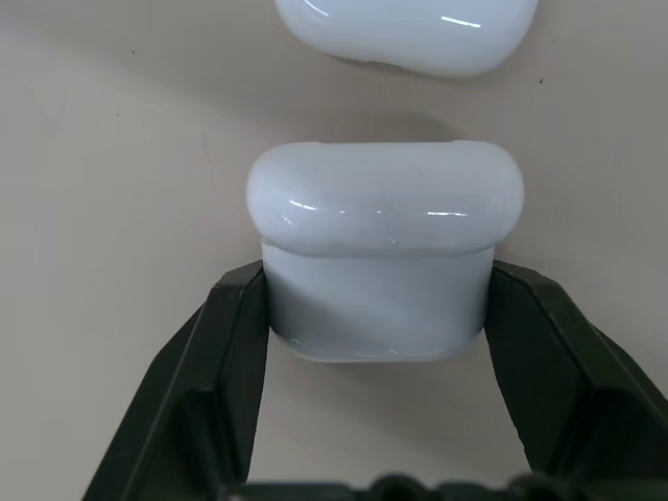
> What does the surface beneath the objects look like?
Plain, light greyish-beige surface
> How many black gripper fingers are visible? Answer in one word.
Two
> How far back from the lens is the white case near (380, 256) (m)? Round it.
Around 0.08 m.
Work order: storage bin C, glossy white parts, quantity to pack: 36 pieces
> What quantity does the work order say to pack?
36 pieces
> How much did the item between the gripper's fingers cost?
Can't tell from the photo
